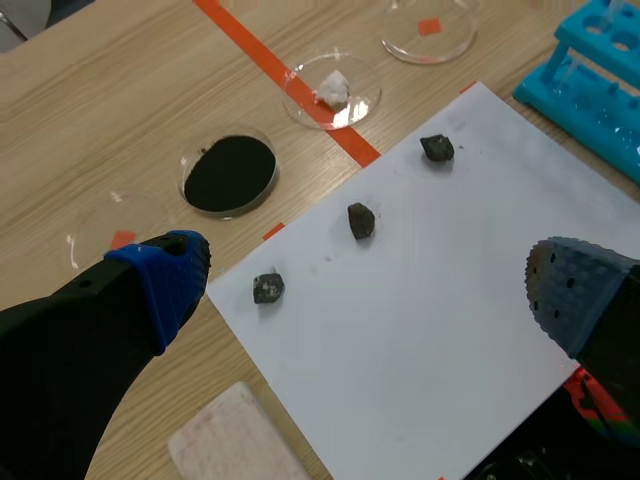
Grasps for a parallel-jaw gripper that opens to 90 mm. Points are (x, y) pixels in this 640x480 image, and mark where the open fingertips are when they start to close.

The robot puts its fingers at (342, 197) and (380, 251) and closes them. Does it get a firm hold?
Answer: Yes

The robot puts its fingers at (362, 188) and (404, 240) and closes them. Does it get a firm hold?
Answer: No

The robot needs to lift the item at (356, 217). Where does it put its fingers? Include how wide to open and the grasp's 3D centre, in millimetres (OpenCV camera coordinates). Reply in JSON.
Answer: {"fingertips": [[335, 227], [388, 222]], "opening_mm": 41, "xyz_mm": [29, -18, 306]}

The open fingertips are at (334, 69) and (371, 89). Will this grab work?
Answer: No

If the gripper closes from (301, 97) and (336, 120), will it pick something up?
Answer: No

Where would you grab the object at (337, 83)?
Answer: [[305, 97], [360, 91]]

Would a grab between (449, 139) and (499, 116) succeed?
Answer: No

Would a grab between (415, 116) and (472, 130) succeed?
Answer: No

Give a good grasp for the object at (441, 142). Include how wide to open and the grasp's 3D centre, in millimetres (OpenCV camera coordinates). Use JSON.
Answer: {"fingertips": [[405, 147], [465, 160]], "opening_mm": 49, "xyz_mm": [92, -77, 324]}

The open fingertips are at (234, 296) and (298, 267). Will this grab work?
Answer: Yes

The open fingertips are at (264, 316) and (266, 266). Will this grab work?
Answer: Yes

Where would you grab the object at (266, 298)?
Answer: [[261, 268], [279, 314]]

